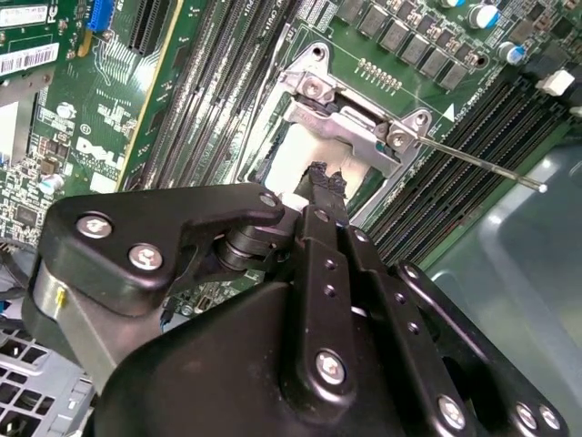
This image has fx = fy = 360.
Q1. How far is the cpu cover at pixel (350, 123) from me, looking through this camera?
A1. About 156 mm.

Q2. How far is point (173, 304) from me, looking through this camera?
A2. About 241 mm.

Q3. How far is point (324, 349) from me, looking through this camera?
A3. About 65 mm.

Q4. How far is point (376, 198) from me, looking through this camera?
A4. About 189 mm.

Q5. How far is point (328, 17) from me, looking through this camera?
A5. About 146 mm.

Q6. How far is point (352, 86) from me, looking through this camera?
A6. About 161 mm.

